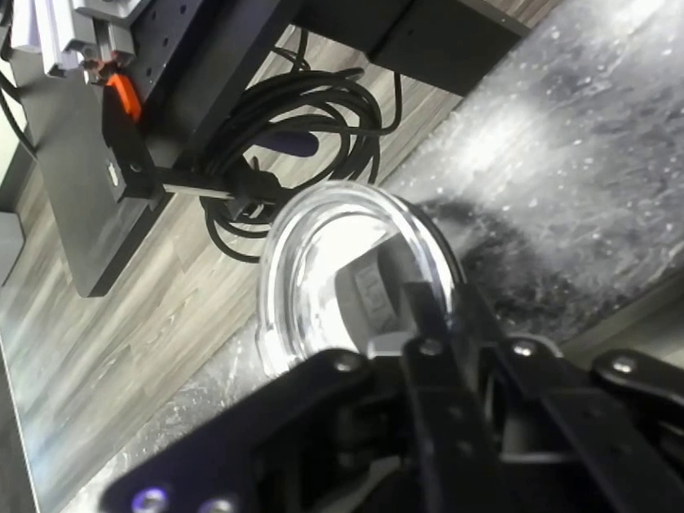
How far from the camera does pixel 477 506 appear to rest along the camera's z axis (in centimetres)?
7.5

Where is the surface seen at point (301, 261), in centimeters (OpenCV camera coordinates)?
(-1.5, 0.2, 22.5)

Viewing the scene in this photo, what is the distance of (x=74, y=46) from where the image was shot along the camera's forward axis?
384 mm

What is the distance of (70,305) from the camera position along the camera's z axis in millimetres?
2297

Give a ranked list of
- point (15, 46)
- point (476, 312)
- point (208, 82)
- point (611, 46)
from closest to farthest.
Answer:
point (476, 312) < point (611, 46) < point (208, 82) < point (15, 46)

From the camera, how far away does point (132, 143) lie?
0.377m

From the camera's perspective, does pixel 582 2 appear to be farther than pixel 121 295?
No

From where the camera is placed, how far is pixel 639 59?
0.166m

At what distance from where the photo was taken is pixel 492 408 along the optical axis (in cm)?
13.0

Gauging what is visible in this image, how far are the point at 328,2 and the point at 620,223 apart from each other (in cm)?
34.1

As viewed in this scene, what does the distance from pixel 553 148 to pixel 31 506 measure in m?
2.945

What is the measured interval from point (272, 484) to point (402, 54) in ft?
1.589

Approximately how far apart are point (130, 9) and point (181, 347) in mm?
1502

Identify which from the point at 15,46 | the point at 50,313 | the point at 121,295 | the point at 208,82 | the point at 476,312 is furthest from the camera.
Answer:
the point at 50,313

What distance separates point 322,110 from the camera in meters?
0.479

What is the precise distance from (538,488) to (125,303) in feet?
6.814

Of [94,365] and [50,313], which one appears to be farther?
[50,313]

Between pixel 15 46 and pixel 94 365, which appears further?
pixel 94 365

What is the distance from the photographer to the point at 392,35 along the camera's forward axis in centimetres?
50.3

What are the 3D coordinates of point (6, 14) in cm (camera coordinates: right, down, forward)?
(-32.9, -23.7, 58.3)

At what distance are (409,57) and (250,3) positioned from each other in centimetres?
22.7

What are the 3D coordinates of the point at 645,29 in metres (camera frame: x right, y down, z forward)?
(0.083, -0.062, 0.165)

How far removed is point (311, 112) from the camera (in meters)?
0.475
